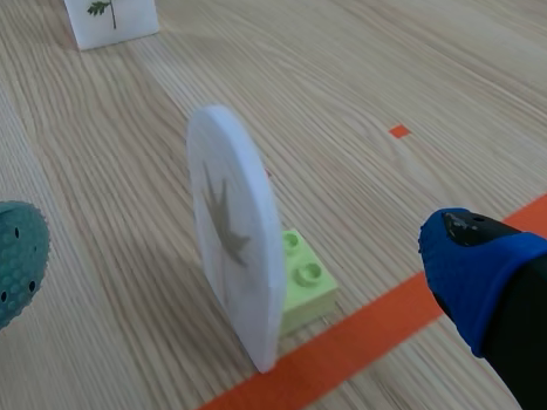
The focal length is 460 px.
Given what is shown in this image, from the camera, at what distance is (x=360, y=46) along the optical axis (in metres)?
0.315

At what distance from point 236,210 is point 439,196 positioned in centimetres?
13.4

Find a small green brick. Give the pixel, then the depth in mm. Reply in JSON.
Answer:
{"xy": [303, 275], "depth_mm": 171}

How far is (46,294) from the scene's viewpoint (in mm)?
188

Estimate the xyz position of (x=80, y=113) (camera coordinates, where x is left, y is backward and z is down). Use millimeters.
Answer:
(113, -267, -54)

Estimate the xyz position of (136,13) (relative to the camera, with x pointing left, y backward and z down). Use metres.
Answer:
(0.092, -0.308, -0.129)

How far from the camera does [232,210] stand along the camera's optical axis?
0.420 ft

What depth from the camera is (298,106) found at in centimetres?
27.0

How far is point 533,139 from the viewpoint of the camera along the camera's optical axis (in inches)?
9.88

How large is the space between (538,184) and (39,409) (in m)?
0.241

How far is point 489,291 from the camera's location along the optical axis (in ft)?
0.283

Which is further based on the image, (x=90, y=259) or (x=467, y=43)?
(x=467, y=43)

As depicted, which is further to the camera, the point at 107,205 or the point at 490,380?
the point at 107,205

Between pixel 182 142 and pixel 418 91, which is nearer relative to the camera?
pixel 182 142

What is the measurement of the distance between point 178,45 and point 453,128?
0.189m

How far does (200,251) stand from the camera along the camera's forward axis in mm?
187

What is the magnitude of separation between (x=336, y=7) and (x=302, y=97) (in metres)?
0.120

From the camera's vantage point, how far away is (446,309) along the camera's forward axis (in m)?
0.102
